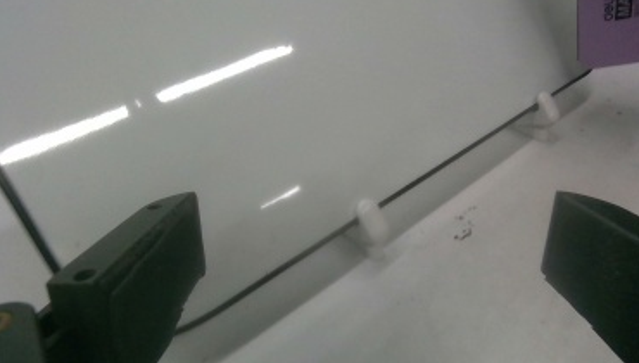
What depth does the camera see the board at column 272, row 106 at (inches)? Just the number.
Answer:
7.0
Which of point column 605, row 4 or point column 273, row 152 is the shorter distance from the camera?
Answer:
point column 273, row 152
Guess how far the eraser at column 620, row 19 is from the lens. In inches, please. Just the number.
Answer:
9.6
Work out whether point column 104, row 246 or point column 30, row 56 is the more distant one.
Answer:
point column 30, row 56
